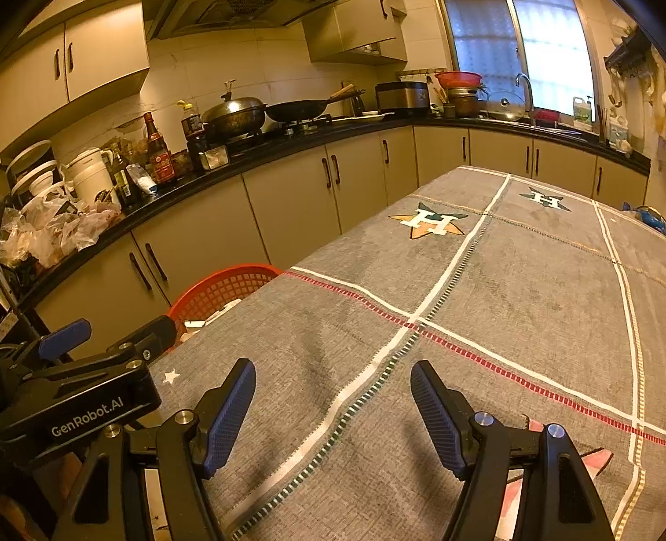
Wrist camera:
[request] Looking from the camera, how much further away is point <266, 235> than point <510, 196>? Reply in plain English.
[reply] By about 56.3 cm.
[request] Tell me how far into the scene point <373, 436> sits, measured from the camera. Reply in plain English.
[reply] Close to 12.6 cm.
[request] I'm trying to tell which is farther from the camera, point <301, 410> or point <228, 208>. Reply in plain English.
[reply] My answer is point <228, 208>.
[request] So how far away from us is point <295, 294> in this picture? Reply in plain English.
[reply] It's 24.4 cm away.
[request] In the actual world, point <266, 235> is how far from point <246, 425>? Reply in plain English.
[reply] Somewhere around 85.3 cm.
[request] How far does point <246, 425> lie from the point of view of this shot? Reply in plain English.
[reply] About 14.2 cm from the camera.
